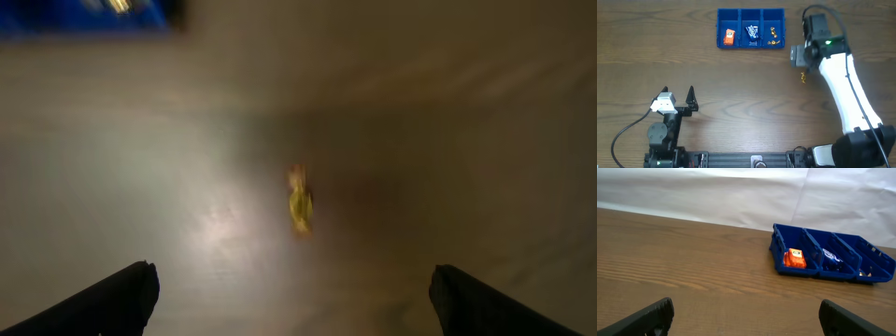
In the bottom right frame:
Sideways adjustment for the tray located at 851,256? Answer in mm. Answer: 264 millimeters right.
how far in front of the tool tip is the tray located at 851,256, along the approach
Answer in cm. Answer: 29.3 centimeters.
